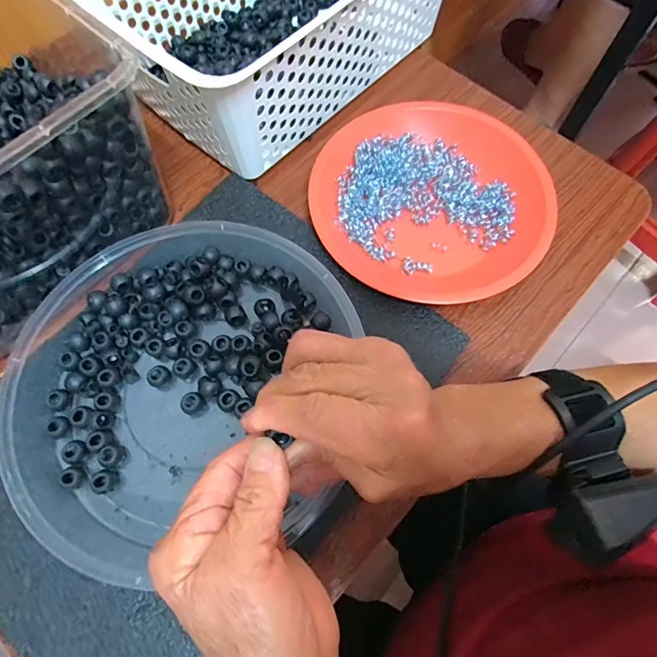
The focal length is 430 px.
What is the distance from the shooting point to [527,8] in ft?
4.014

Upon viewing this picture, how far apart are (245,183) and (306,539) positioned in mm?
289

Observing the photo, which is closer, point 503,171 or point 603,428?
point 603,428

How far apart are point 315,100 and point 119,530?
36.4 cm

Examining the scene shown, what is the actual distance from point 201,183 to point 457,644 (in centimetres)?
40.8

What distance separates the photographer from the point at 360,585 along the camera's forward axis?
0.654m

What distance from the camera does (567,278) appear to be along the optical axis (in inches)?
13.84

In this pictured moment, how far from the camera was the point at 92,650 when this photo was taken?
0.827ft

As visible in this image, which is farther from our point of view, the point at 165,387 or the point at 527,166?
the point at 527,166

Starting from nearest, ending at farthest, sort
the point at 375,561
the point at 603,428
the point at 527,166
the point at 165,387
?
the point at 603,428 < the point at 165,387 < the point at 527,166 < the point at 375,561

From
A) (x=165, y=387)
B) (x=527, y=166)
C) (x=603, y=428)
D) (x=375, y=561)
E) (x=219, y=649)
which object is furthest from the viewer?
(x=375, y=561)

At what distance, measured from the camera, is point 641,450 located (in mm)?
239

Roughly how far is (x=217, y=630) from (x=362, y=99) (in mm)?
451

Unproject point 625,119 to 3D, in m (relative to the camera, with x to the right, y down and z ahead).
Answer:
(0.804, -0.564, 1.157)

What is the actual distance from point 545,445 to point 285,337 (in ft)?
0.580

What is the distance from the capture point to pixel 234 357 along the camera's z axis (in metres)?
0.305

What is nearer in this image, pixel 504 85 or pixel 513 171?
pixel 513 171

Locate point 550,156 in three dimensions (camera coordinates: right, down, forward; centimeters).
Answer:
(20.3, -15.7, 39.1)

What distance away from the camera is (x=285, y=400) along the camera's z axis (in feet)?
0.645

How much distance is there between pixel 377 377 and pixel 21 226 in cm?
24.0

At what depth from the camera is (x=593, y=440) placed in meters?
0.235

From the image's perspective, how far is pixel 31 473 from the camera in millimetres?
284

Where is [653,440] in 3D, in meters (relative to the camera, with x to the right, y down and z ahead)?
(0.184, 0.063, 0.240)
